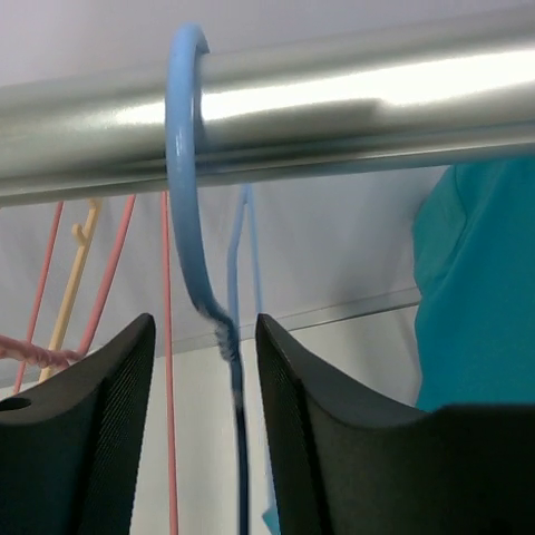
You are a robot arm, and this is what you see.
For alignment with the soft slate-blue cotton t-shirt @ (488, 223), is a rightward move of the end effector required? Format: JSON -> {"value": true}
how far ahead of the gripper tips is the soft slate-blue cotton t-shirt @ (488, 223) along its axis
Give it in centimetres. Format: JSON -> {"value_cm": 14}
